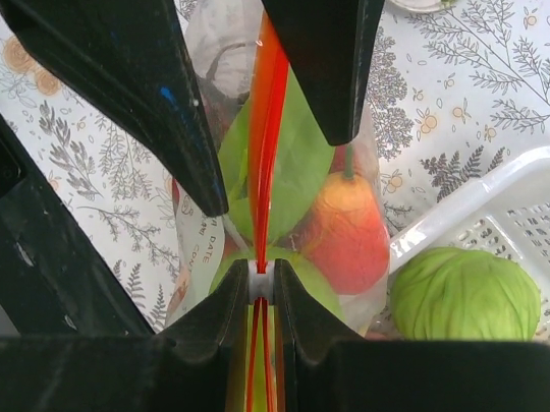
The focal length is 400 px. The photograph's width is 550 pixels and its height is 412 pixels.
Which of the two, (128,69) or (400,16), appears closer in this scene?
(128,69)

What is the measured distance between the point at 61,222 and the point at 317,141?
314 millimetres

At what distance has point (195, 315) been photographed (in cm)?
8.9

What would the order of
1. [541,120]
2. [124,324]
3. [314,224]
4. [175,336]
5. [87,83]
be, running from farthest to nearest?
[124,324], [541,120], [314,224], [87,83], [175,336]

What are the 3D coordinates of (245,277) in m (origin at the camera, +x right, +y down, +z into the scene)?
(-0.009, 0.022, 0.121)

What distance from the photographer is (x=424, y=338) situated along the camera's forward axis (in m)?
0.28

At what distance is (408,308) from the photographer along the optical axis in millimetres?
284

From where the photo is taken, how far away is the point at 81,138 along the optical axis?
390 millimetres

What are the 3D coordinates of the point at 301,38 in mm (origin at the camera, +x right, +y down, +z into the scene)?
(9, -57, 137)

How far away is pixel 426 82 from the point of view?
0.36 meters

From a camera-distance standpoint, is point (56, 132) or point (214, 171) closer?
point (214, 171)

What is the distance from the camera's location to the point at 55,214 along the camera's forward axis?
0.40 meters

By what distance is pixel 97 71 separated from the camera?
108 millimetres

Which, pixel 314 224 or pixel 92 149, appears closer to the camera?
pixel 314 224

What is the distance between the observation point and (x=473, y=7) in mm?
352

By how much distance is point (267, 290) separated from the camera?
0.13 m

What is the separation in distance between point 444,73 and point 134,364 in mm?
384

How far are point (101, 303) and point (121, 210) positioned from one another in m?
0.10

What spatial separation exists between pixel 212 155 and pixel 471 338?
0.23 metres

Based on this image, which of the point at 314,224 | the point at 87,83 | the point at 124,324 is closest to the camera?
the point at 87,83

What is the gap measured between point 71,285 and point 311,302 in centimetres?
36.9

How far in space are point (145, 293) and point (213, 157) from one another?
1.022 ft

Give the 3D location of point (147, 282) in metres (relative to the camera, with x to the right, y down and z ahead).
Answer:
(-0.125, 0.075, 0.385)
